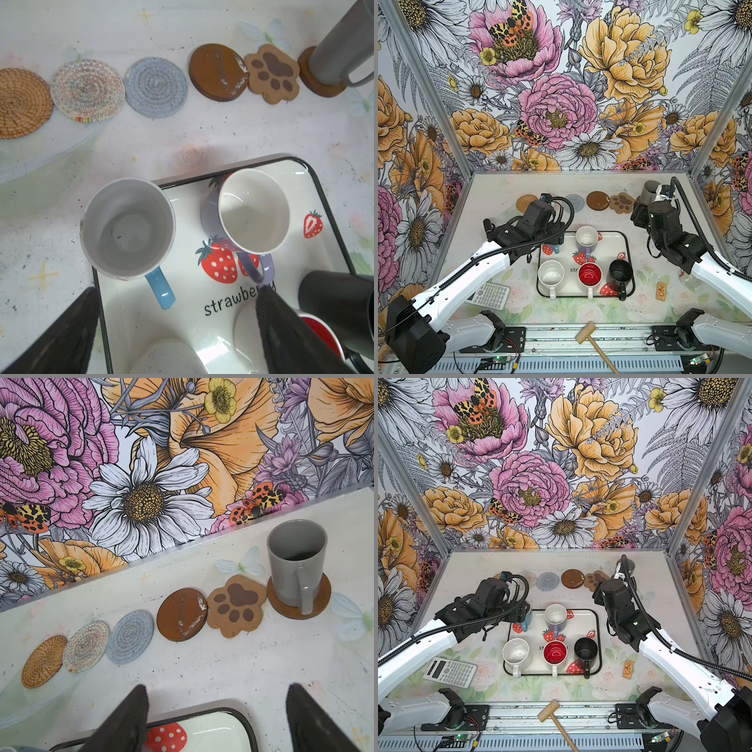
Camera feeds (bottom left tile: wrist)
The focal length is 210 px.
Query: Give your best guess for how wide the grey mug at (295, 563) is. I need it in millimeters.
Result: 74 millimeters
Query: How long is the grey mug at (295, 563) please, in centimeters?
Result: 13.4 centimeters
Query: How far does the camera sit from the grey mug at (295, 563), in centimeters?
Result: 27.7 centimeters
